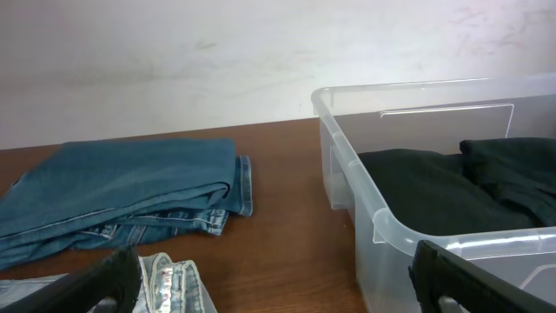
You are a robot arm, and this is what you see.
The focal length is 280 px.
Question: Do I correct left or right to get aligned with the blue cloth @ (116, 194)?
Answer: left

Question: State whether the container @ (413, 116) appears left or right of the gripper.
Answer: right

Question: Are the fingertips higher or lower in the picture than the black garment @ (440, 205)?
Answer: lower

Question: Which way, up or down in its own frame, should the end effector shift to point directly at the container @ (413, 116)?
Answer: down

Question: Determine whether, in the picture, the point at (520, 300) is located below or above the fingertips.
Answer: below

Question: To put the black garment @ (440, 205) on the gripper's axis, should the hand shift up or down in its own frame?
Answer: down

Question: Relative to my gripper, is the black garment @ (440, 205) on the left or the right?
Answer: right

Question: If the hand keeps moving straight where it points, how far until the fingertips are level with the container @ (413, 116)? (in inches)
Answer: 12.1 in

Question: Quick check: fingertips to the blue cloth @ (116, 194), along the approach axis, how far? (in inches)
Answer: 8.2 in

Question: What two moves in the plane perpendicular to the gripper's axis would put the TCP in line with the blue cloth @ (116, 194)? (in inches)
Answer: left by 7.6 in, then down by 4.5 in

